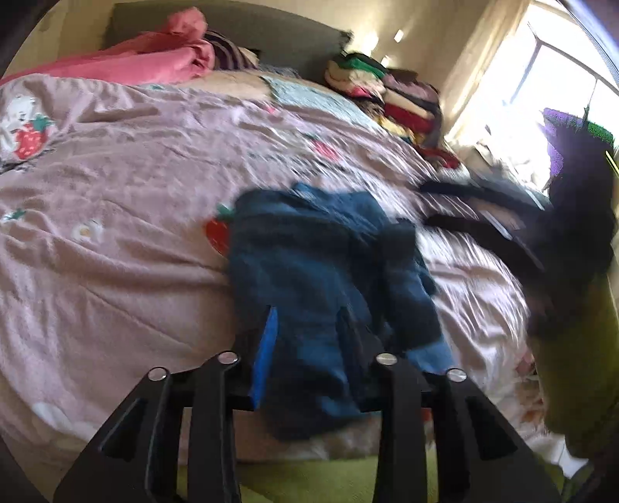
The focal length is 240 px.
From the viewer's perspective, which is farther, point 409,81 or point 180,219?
point 409,81

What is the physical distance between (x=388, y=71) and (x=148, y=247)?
2100mm

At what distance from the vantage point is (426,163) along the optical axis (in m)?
0.68

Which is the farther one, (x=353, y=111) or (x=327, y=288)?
(x=353, y=111)

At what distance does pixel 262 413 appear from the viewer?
123 mm

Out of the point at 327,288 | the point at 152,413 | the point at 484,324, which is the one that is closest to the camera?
the point at 152,413

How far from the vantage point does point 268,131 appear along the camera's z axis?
38.8 centimetres

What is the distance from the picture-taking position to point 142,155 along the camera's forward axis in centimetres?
23.1

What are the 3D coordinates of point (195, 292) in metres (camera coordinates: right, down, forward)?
(-0.079, 0.026, 0.154)

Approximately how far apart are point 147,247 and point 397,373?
7.30 inches

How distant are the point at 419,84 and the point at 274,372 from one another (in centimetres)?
226.0

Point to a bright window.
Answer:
(549, 85)

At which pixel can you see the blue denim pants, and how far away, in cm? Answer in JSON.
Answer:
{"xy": [317, 271], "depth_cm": 16.0}

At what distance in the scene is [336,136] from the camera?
1.615ft

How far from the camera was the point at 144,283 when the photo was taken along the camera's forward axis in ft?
0.46

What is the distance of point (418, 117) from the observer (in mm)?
1539

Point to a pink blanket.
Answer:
(147, 62)

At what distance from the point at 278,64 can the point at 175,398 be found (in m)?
2.15

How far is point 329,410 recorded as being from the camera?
0.11 metres

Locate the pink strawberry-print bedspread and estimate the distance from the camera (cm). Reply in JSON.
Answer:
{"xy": [116, 217], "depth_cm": 16.9}

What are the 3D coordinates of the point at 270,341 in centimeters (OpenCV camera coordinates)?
(-1.6, 3.7, 9.6)
